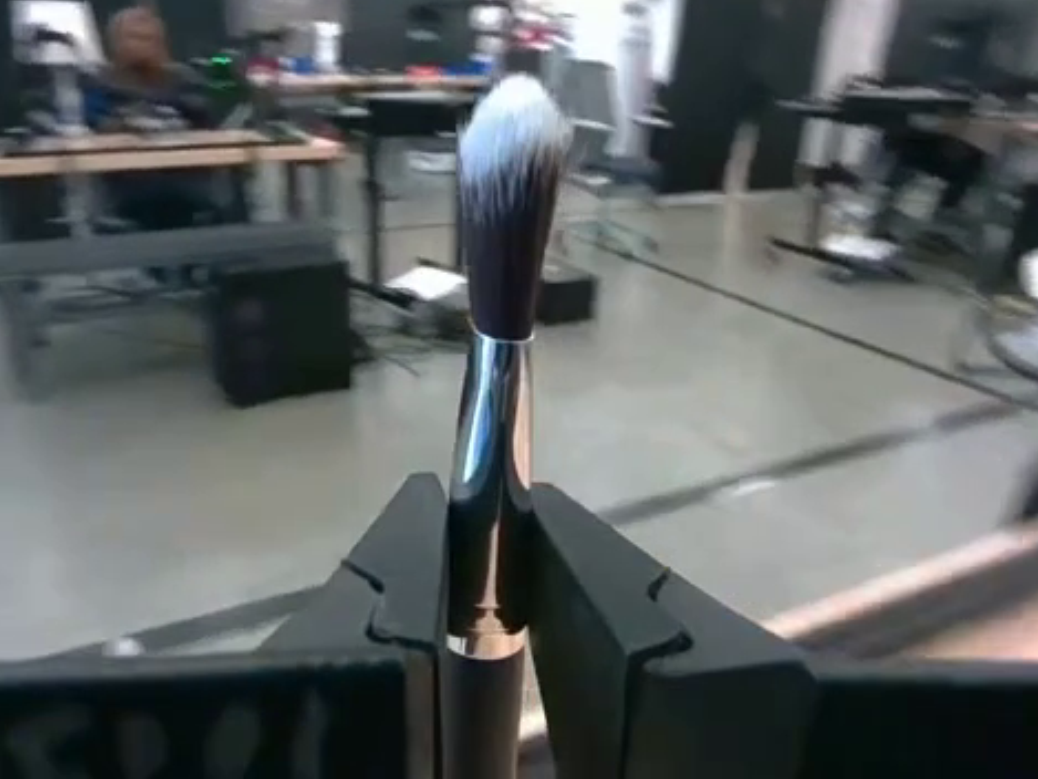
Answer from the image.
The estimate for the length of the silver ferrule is 4 cm.
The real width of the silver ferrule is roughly 1 cm.
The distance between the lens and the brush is 8 cm.
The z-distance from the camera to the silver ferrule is 9 cm.
